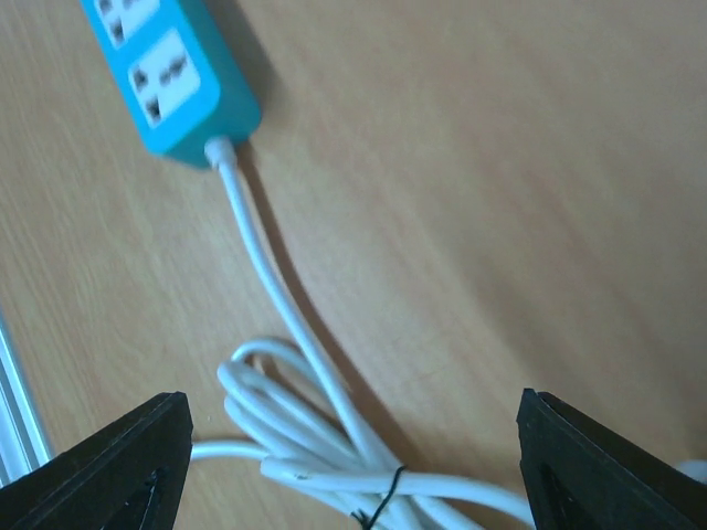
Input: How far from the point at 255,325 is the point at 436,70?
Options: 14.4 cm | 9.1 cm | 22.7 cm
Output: 14.4 cm
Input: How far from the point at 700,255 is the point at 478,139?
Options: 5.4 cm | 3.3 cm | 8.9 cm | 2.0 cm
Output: 8.9 cm
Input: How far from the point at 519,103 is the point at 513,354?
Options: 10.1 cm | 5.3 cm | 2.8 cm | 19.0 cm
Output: 10.1 cm
